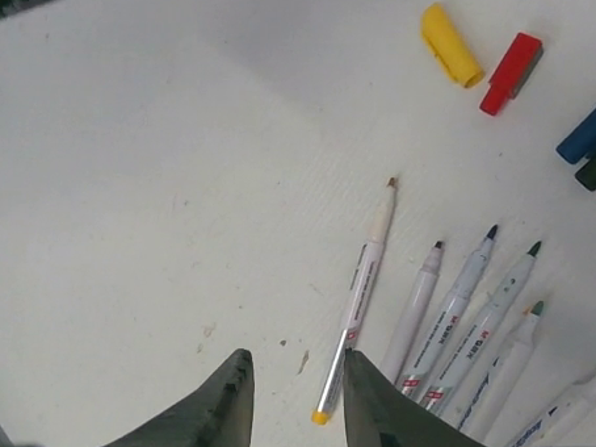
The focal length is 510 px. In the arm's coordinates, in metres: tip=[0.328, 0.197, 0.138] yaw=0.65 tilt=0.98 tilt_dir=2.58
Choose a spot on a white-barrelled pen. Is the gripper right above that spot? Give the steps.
White-barrelled pen: at (425, 354)
Where the gripper would land: (411, 338)
Error right in the image: about 0.008 m
Error up in the image: about -0.007 m
Image right, in the arm's axes = (cos(yaw), sin(yaw)) = (cos(0.65), sin(0.65)) = (0.796, 0.605)
Image up, in the arm's axes = (-sin(yaw), cos(yaw)) = (-0.605, 0.796)
Move = error right * image right + error up * image up = 0.008 * (0.796, 0.605) + (-0.007) * (-0.605, 0.796) = (0.011, -0.001) m
New position = tip + move = (0.328, 0.197) + (0.011, -0.001) = (0.339, 0.196) m
Length of the move = sqrt(0.011^2 + (-0.001)^2) = 0.011 m
Lined up (within 0.02 m)? 0.011 < 0.02, so yes
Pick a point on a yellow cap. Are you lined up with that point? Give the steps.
Yellow cap: at (449, 49)
Where the gripper would land: (411, 338)
Error right in the image: about 0.022 m
Error up in the image: about 0.134 m
Image right, in the arm's axes = (cos(yaw), sin(yaw)) = (cos(0.65), sin(0.65)) = (0.796, 0.605)
Image up, in the arm's axes = (-sin(yaw), cos(yaw)) = (-0.605, 0.796)
Move = error right * image right + error up * image up = 0.022 * (0.796, 0.605) + 0.134 * (-0.605, 0.796) = (-0.064, 0.120) m
New position = tip + move = (0.328, 0.197) + (-0.064, 0.120) = (0.264, 0.317) m
Length of the move = sqrt((-0.064)^2 + 0.120^2) = 0.136 m
Lined up (within 0.02 m)? 0.136 >= 0.02, so no
